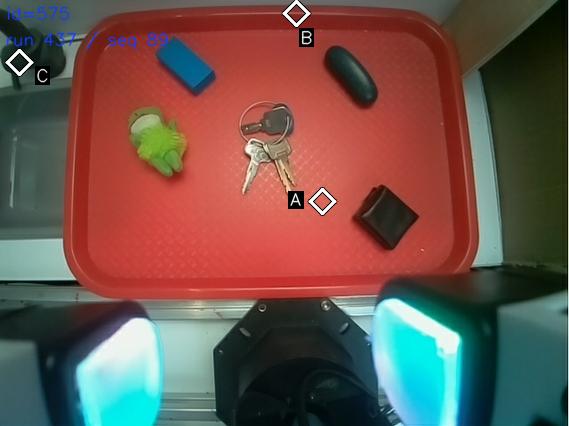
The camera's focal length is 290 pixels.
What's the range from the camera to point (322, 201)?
30.1 cm
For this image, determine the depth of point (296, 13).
30.2 cm
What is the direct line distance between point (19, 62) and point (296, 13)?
30.9 cm
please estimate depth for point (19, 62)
28.8 cm
